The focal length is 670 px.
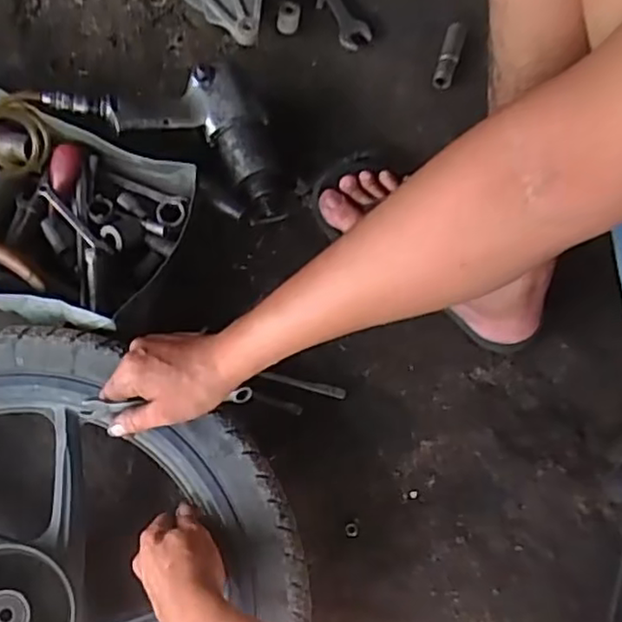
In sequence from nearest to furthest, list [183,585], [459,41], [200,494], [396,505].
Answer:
[183,585] < [200,494] < [396,505] < [459,41]

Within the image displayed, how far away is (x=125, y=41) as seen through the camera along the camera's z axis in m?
0.884

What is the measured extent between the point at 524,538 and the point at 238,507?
12.08 inches

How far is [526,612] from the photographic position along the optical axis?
0.679 m

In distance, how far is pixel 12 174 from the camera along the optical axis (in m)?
0.740

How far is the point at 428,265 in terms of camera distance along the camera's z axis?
45.9 cm

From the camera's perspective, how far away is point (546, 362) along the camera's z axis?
78.4 cm

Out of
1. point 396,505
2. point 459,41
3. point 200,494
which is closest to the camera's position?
point 200,494

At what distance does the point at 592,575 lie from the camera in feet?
2.306

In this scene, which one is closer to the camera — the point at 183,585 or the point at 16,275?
the point at 183,585

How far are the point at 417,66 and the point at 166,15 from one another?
0.325 meters

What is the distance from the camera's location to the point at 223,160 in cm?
77.9

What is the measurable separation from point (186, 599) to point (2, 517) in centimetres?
29.3

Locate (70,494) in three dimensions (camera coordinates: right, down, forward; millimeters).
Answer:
(-240, 182, 627)

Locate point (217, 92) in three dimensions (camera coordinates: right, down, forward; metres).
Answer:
(-0.108, -0.242, 0.779)

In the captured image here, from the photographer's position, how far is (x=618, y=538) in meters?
0.718

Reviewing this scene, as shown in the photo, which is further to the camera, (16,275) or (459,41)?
(459,41)

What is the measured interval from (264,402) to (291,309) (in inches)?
8.68

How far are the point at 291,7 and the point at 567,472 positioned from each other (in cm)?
64.3

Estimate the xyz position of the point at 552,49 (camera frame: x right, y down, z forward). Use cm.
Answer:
(14.0, -15.3, 44.4)

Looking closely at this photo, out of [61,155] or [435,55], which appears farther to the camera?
[435,55]

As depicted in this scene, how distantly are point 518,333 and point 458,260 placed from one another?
303mm

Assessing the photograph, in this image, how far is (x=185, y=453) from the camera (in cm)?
62.8
